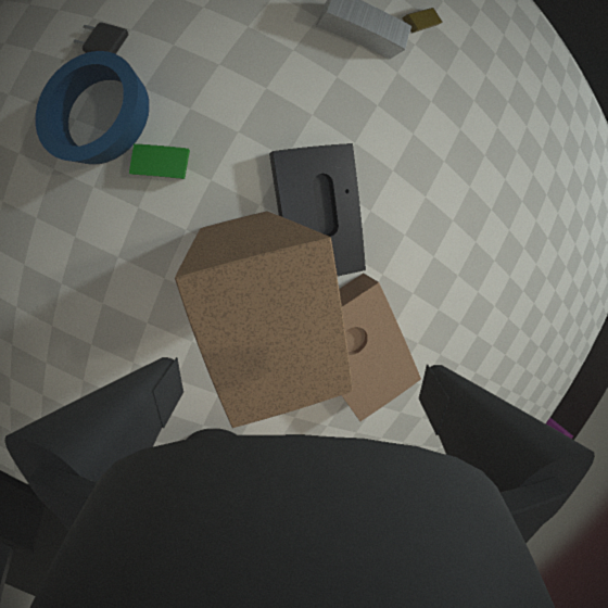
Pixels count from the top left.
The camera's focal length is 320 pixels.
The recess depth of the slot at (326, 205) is 0.5in.
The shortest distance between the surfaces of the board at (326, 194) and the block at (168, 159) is 3.0in.
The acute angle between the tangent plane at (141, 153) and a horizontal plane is 0 degrees.
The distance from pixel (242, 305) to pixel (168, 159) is 7.9in.
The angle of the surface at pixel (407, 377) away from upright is 90 degrees.
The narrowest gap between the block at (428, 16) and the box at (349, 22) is 1.0in.
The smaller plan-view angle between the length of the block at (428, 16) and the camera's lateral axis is 34 degrees.
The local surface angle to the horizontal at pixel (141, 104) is 89 degrees.
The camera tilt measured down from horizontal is 65 degrees.
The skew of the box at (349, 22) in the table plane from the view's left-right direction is 16 degrees.
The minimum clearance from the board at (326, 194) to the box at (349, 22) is 4.9in.
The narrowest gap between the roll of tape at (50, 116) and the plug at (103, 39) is 0.3in.
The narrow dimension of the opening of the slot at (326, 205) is 0.8in.
